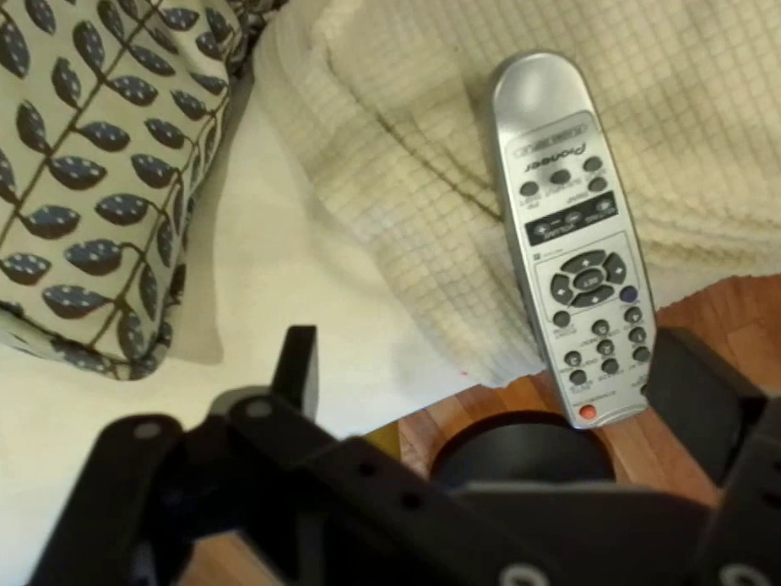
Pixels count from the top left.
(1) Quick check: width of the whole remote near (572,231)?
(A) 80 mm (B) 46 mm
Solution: B
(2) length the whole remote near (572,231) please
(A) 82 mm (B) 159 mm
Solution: B
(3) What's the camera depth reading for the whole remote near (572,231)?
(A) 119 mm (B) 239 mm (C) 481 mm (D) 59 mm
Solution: B
